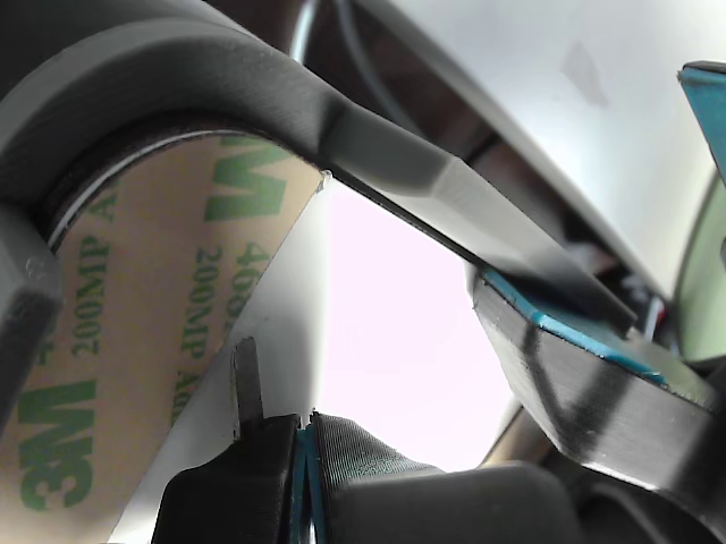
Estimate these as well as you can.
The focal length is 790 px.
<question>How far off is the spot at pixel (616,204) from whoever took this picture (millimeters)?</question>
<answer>~418 millimeters</answer>
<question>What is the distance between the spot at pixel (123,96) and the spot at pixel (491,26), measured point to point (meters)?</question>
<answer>~0.223 meters</answer>
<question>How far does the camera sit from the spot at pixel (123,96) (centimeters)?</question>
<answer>~9.0 centimeters</answer>
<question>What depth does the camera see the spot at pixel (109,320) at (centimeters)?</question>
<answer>~9.6 centimeters</answer>
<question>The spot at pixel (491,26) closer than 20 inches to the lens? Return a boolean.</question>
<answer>true</answer>
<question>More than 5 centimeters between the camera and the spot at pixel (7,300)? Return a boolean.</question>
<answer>true</answer>
